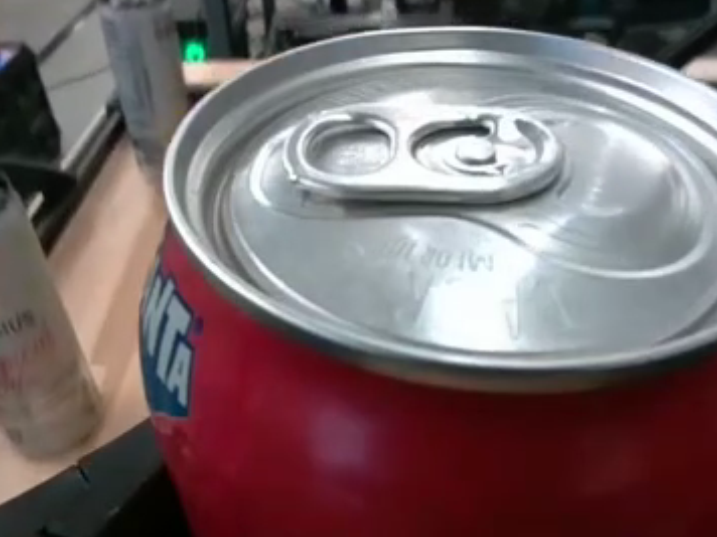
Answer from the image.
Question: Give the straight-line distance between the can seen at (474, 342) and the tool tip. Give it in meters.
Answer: 0.058 meters

